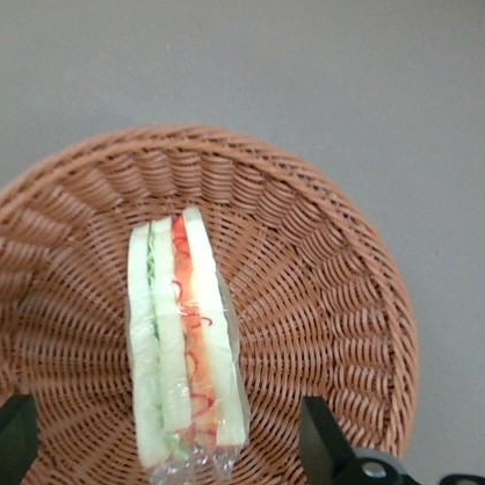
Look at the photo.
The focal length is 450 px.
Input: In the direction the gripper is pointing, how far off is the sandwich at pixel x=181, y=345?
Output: 2.3 inches
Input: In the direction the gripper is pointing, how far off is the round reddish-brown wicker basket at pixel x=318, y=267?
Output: 5.7 inches
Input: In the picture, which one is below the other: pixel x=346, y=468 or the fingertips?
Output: Pixel x=346, y=468
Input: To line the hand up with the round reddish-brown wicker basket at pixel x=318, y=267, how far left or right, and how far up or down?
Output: Right 3.5 inches, up 0.9 inches
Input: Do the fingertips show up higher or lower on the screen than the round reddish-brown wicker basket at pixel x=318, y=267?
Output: Lower
